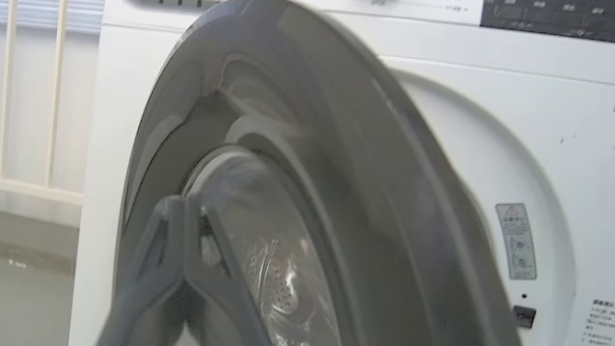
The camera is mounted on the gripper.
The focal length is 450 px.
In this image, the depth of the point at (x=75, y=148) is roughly one hundred eighteen centimetres.
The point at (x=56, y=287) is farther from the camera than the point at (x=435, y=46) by sixty-five centimetres.
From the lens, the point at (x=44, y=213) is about one hundred twenty-nine centimetres away.
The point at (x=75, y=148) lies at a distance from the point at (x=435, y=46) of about one hundred four centimetres.
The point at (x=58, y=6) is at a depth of one hundred seven centimetres.
